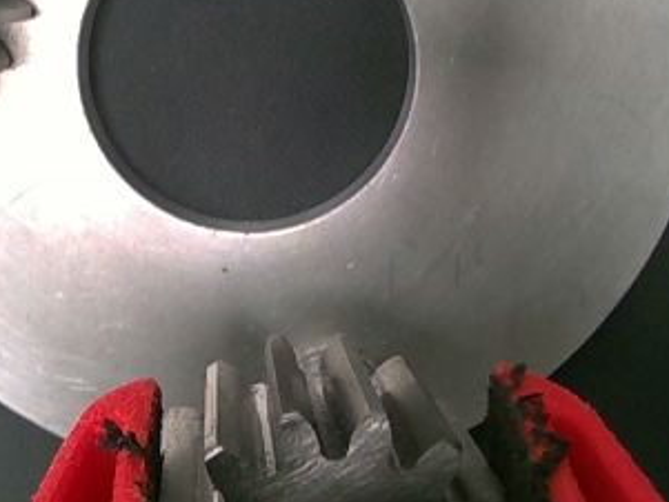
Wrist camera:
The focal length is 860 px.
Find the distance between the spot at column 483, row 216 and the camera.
Approximately 13.4 centimeters.
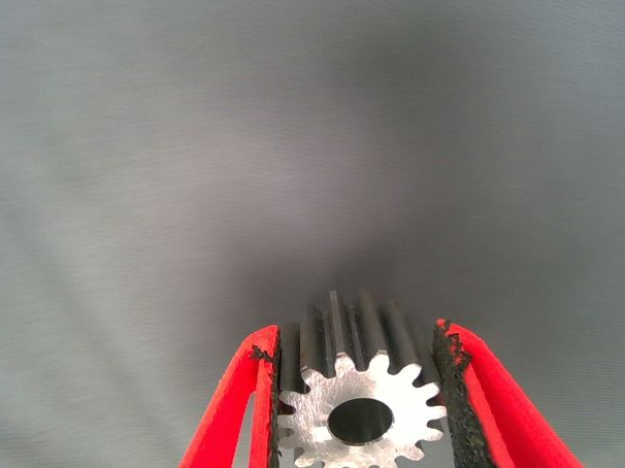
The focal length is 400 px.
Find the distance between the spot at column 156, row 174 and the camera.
Approximately 10.4 centimeters.
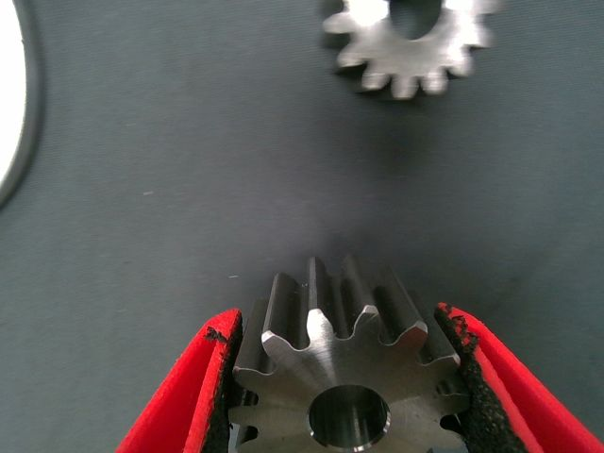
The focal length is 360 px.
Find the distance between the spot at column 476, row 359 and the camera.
Approximately 7.4 centimeters.
